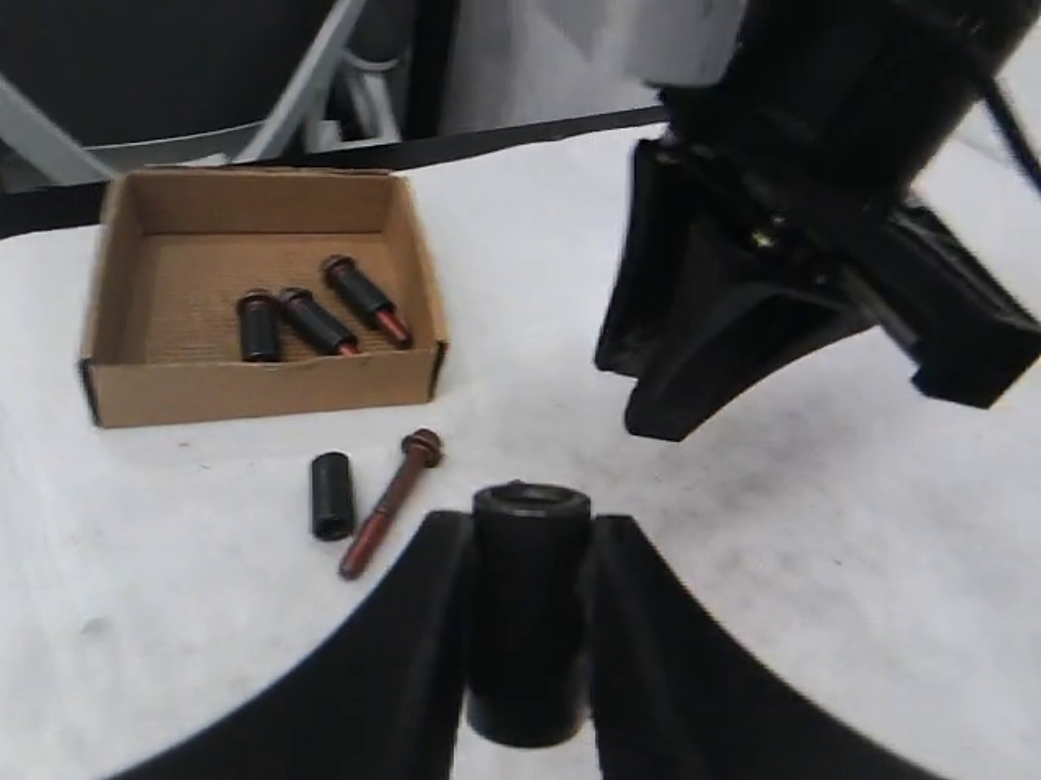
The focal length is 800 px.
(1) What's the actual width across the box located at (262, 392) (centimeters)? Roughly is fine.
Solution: I'd say 16 centimeters.
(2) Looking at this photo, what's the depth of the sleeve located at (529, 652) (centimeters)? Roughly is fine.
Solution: Roughly 11 centimeters.
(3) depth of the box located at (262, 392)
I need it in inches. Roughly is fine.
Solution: Roughly 14 inches from the viewpoint.
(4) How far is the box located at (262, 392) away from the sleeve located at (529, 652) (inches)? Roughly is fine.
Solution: 11 inches or so.
